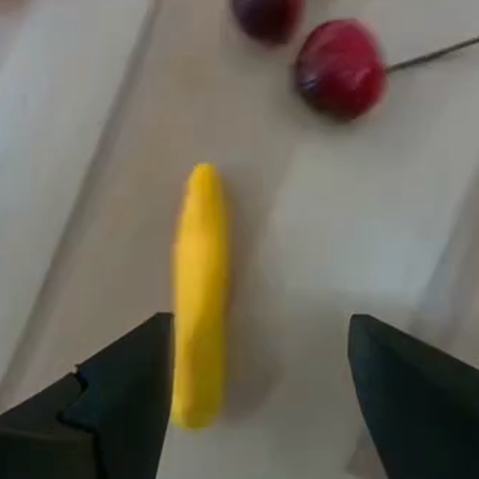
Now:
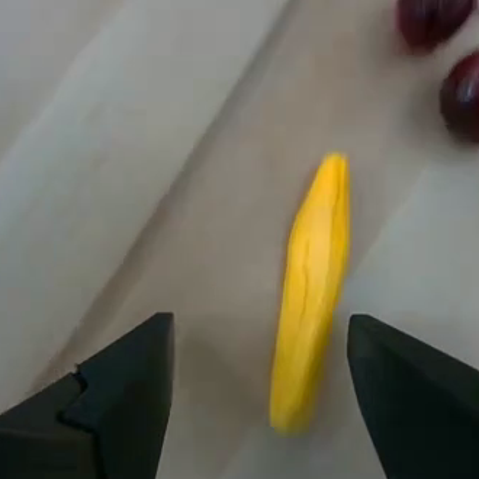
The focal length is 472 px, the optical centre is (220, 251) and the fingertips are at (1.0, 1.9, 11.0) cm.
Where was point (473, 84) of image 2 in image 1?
[315, 69]
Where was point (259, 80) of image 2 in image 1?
[131, 107]
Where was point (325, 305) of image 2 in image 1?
[209, 308]
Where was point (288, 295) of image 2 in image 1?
[178, 304]
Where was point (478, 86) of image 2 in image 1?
[319, 69]
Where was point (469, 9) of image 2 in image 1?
out of view
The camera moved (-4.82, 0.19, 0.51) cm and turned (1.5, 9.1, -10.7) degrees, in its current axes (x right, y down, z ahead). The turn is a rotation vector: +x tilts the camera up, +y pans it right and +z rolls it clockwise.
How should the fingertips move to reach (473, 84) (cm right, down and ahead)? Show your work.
Match in image 1: (315, 69)
Lens distortion: small
Corrected for the turn = (315, 69) rotated by (-1.5, -9.1, 10.7) degrees = (268, 100)
Parallax in x = 268 - 473 = -205 px
Pixels from centre = 268 - 220 = 48 px
Depth = (focal length * move right - pixels from centre * move ahead) / parallax = (472 * (-4.82) - 48 * 0.51) / (-205) = (-2275.04 - 24.48) / (-205) = -2299.52 / (-205) = 11.2 cm
Right of the camera = (x - centre x) * depth / focal length = (473 - 220) * 11.2 / 472 = 6.0 cm
Down from the camera = (y - centre y) * depth / focal length = (84 - 251) * 11.2 / 472 = -4.0 cm
From the fingertips = (right, down, depth) - fingertips = (6.0, -4.0, 11.2) - (1.0, 1.9, 11.0) = (5.0, -5.9, 0.2) cm
Would closing now pinch that exact spot? no
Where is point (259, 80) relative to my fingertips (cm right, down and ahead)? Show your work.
Match in image 1: (131, 107)
Lens distortion: small
Corrected for the turn = (131, 107) rotated by (-1.5, -9.1, 10.7) degrees = (80, 94)
Parallax in x = 80 - 259 = -179 px
Pixels from centre = 80 - 220 = -140 px
Depth = (focal length * move right - pixels from centre * move ahead) / parallax = (472 * (-4.82) - (-140) * 0.51) / (-179) = (-2275.04 - (-71.4)) / (-179) = -2203.64 / (-179) = 12.3 cm
Right of the camera = (x - centre x) * depth / focal length = (259 - 220) * 12.3 / 472 = 1.0 cm
Down from the camera = (y - centre y) * depth / focal length = (80 - 251) * 12.3 / 472 = -4.5 cm
From the fingertips = (right, down, depth) - fingertips = (1.0, -4.5, 12.3) - (1.0, 1.9, 11.0) = (0.0, -6.4, 1.3) cm
Would closing now pinch that exact spot? no
